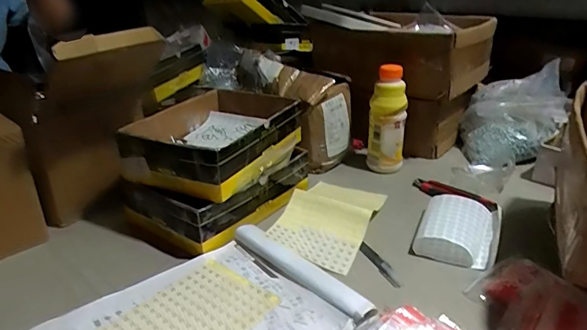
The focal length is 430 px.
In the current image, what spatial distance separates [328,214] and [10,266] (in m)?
0.429

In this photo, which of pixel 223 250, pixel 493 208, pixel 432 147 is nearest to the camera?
pixel 223 250

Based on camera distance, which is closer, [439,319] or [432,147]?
[439,319]

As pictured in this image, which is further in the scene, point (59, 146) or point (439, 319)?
point (59, 146)

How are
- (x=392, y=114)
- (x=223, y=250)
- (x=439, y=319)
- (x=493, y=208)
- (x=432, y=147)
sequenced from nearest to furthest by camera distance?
(x=439, y=319) < (x=223, y=250) < (x=493, y=208) < (x=392, y=114) < (x=432, y=147)

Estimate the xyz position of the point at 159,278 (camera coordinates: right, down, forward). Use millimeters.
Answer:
(-163, 139, 521)

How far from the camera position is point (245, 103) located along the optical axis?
0.767 m

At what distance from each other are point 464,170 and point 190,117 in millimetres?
496

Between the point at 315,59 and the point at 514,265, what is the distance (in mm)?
603

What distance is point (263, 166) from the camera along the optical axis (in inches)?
24.03

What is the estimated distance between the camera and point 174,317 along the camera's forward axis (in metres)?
0.467

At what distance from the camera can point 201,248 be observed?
1.852ft

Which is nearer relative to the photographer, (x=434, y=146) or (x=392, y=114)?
(x=392, y=114)

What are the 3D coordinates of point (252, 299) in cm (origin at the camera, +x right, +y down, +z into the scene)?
(-4.8, 15.5, 49.5)

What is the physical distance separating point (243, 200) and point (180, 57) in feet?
1.519

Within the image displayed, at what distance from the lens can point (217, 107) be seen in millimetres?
761

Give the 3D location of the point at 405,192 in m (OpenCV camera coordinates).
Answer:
(0.195, 0.048, 0.745)

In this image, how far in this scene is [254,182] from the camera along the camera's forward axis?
608 mm

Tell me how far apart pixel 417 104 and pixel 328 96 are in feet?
0.551

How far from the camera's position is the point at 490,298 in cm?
48.9

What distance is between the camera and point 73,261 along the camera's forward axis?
0.570m

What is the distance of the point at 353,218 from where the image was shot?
2.008ft

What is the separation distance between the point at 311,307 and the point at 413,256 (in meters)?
0.176
